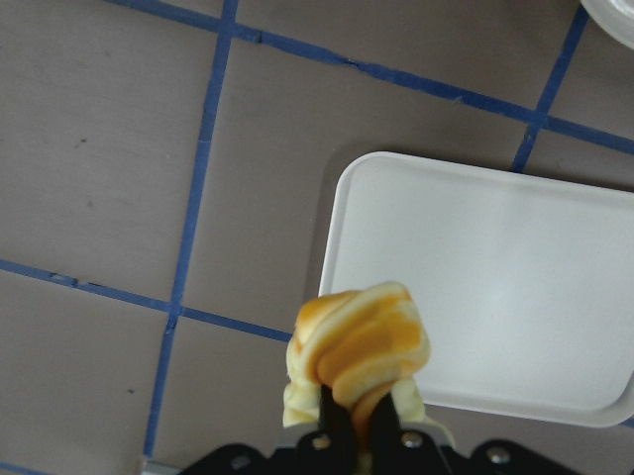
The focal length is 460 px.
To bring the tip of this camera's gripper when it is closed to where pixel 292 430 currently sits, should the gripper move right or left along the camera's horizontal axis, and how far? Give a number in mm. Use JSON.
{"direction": "left", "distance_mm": 19}

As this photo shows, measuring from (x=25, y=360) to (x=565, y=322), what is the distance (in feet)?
1.62

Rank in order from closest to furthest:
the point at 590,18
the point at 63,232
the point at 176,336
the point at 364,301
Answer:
the point at 364,301, the point at 590,18, the point at 63,232, the point at 176,336

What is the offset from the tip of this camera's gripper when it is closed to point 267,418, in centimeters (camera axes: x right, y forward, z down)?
(-6.1, 28.8, 11.8)

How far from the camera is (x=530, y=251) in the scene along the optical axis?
1.233 feet

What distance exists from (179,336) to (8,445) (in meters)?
0.24

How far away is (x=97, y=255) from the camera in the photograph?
0.39 metres

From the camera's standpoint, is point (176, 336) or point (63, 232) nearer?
point (63, 232)

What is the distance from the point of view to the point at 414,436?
0.372ft

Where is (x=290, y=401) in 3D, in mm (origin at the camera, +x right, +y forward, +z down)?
(-9, 154, 55)

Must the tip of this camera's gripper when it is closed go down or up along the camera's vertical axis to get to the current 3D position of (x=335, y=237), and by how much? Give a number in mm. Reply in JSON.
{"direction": "up", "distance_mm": 57}

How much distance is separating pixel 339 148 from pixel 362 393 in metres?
0.25

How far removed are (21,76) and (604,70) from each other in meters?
0.43

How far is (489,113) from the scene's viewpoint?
1.120ft

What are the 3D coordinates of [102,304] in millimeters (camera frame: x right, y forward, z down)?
(-193, 410, 60)

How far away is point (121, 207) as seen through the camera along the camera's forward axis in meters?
0.38

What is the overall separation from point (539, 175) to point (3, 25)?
0.41m

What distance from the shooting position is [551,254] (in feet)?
1.23

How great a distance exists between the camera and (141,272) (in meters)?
0.40

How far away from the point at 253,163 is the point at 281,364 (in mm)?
188

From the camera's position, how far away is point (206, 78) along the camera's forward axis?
13.37 inches

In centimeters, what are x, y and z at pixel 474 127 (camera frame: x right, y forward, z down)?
(11.6, 34.5, -8.3)

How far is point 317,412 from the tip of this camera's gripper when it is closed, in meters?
0.02

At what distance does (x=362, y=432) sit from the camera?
0.13 metres

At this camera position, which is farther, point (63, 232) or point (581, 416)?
point (581, 416)

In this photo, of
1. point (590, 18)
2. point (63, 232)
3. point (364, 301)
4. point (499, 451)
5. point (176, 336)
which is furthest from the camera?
point (176, 336)

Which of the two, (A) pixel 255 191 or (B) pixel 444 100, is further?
(A) pixel 255 191
